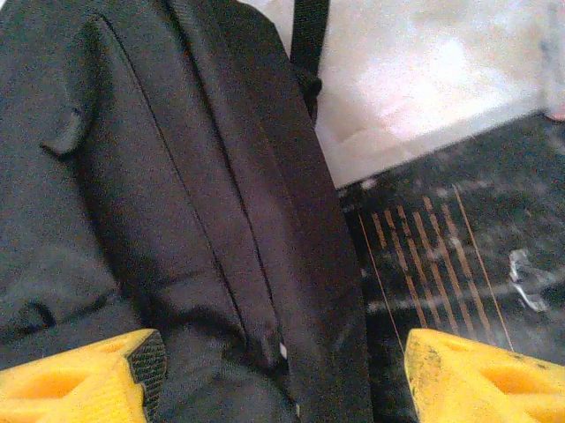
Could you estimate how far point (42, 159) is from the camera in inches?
6.87

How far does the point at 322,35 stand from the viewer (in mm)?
222

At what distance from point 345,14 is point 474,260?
163mm

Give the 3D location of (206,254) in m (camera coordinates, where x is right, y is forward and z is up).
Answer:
(-0.035, 0.160, -0.018)

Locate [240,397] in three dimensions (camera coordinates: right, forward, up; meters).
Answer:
(-0.019, 0.155, -0.082)

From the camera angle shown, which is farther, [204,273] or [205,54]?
[204,273]

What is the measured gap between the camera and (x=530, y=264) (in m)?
0.159

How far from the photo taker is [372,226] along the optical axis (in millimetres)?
197

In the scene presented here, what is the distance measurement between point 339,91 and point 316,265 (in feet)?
0.422

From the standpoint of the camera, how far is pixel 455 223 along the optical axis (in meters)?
0.174

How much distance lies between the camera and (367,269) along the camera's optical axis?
0.201 m

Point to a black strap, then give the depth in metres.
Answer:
(309, 35), 0.226 metres

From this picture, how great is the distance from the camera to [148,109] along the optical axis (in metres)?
0.158

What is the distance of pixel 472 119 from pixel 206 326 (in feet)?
0.565

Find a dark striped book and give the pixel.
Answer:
(441,247)

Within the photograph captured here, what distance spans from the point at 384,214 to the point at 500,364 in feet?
0.418

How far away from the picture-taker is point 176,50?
0.476 feet

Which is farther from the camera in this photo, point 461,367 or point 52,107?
point 52,107

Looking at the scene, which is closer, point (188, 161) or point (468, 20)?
point (188, 161)
